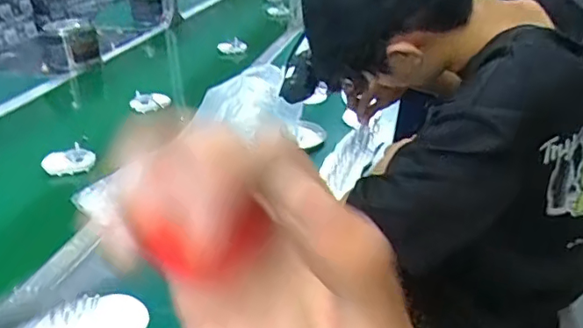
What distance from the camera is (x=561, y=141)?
24.92 inches

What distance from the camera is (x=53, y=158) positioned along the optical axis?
2.932 ft

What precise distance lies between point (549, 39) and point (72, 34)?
1.154 meters

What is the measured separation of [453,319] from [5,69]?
138.3 cm

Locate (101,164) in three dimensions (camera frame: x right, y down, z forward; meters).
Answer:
(-0.558, 0.001, 1.610)

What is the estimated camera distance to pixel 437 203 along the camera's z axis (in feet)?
2.146

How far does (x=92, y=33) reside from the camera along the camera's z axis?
143.7cm

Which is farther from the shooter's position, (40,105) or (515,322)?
(40,105)

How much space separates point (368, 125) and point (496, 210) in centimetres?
38.8

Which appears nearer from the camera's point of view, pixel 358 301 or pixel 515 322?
pixel 358 301

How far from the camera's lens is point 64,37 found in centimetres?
136.8

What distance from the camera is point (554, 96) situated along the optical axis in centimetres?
73.7

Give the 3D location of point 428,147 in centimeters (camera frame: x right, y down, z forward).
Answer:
(15.5, -1.8, 62.0)

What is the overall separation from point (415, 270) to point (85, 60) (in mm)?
1054

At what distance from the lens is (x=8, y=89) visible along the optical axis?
161.6 cm

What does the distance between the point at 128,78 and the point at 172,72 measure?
16.1cm

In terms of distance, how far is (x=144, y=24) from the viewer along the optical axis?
1.925m

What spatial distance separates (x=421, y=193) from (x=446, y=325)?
0.309 metres

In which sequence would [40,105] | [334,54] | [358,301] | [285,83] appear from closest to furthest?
[358,301] → [334,54] → [285,83] → [40,105]

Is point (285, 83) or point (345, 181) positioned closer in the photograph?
point (285, 83)

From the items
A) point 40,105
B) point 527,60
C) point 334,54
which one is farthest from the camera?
point 40,105

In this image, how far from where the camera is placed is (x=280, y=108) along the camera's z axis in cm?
81.4

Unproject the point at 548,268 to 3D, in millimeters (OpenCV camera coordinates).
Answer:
(373, 152, 797)
